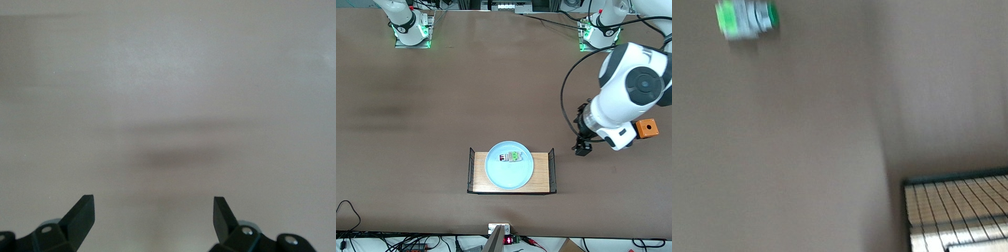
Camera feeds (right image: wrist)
point <776, 161> z distance from camera (m) ... 0.493
point <687, 201> camera distance (m) ... 0.517
distance from camera to the green-and-white switch at <745, 16> (m) ... 0.446
